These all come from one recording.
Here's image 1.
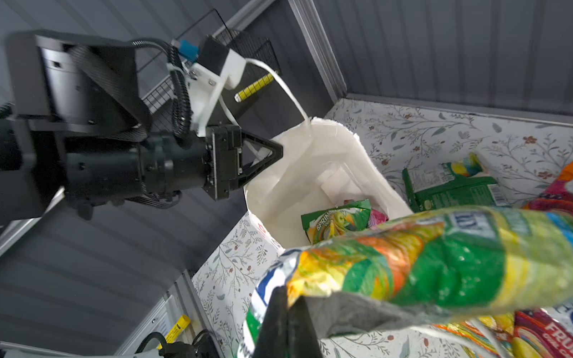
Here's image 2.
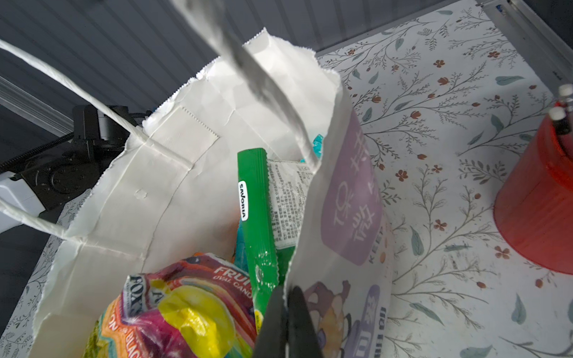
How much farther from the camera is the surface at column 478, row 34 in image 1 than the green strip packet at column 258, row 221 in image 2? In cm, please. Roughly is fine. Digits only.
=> 30
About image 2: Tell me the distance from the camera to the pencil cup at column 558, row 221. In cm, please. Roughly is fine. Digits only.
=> 19
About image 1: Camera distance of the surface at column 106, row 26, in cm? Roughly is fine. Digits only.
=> 44
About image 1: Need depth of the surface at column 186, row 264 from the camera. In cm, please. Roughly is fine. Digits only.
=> 72
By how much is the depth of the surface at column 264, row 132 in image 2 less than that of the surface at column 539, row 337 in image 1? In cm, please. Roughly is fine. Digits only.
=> 7
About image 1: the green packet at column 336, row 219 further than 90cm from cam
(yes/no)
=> no
